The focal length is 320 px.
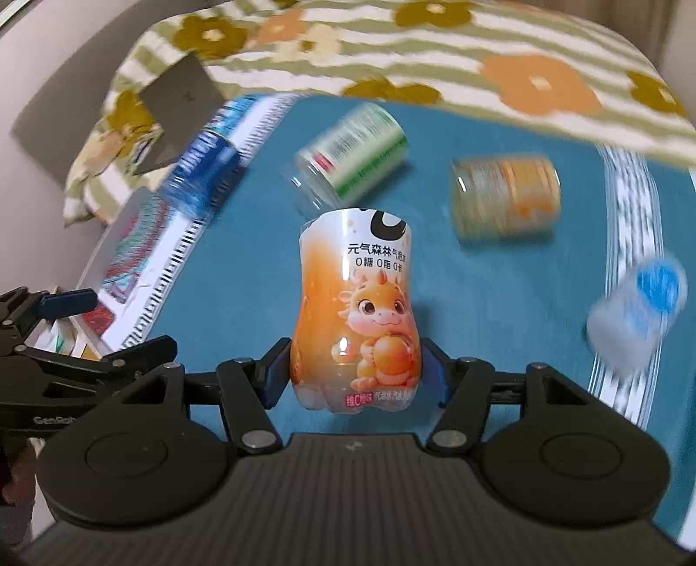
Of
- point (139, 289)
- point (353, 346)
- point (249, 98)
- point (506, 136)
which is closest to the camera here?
point (353, 346)

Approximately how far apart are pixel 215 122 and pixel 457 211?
1.255ft

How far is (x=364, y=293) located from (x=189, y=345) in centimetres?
23.1

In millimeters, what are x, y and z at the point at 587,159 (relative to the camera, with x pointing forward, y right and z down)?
(259, 246, -117)

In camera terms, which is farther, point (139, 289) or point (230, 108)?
point (230, 108)

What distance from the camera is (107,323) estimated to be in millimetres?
304

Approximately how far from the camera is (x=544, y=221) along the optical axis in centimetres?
21.0

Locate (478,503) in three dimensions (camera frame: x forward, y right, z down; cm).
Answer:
(3.9, 2.0, 3.7)

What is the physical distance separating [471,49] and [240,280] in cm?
79.2

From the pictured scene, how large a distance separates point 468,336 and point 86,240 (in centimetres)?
141.1

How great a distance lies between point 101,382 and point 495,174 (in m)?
0.27

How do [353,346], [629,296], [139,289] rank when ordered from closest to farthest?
[353,346] < [629,296] < [139,289]

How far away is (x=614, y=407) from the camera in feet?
0.56

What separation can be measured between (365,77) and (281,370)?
77.7 cm

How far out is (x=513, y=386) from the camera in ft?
0.27

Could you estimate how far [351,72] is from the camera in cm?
72.0

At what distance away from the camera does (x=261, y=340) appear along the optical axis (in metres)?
0.26

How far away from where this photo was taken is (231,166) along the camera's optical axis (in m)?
0.33

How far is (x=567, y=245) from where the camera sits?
231 mm

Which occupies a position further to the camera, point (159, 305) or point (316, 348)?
point (159, 305)

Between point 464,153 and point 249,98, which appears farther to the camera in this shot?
point 249,98

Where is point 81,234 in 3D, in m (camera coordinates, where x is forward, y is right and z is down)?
(0.960, -1.094, -0.146)

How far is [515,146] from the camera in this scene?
28.5 cm
